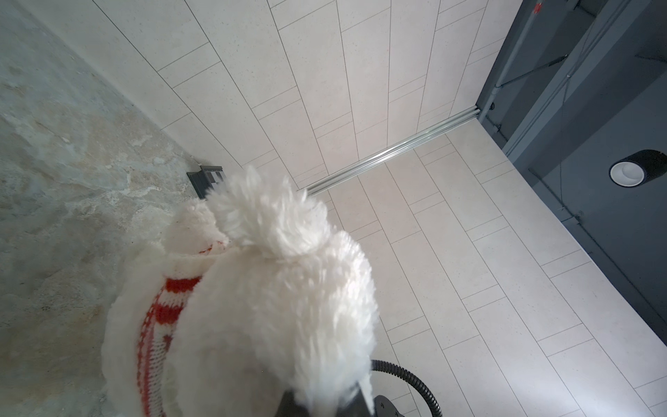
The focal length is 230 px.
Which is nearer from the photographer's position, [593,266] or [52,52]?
[52,52]

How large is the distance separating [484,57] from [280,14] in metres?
0.64

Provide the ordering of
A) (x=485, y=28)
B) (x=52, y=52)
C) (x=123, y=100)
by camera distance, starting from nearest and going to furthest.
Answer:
1. (x=52, y=52)
2. (x=123, y=100)
3. (x=485, y=28)

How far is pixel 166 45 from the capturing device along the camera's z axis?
0.44 m

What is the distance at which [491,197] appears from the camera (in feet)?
2.65

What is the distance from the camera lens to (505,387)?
2.070ft

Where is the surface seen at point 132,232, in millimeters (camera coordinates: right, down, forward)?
(-287, 14, 354)

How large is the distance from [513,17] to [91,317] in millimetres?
1072

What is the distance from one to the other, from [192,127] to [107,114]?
0.652ft

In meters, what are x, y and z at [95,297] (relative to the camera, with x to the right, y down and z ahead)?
(-0.263, 0.081, 0.270)

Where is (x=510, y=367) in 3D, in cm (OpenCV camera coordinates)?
(52.5, 37.5, 64.3)

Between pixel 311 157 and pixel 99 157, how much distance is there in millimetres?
572

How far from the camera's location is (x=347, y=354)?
0.07 m

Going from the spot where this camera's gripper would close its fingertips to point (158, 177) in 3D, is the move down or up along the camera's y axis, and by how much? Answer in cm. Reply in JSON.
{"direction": "up", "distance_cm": 13.3}

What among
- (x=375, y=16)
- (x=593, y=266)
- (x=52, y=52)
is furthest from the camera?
(x=593, y=266)

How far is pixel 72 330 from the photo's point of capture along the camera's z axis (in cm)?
23.7

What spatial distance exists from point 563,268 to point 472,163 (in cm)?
40.7

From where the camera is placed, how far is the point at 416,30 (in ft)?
1.89

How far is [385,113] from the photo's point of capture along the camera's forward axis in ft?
2.52

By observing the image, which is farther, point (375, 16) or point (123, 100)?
point (375, 16)

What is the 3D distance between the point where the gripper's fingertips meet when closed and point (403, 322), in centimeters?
73.5

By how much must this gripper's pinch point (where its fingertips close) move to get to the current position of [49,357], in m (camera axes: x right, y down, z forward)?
(-0.251, 0.066, 0.119)

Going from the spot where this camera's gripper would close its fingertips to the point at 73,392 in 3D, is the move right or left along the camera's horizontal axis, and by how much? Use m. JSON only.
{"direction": "left", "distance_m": 0.236}

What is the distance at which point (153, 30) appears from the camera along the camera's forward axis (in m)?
0.42

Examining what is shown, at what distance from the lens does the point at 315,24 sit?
0.49 m

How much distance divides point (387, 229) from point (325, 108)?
0.44 meters

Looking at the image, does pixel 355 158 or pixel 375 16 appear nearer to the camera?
pixel 375 16
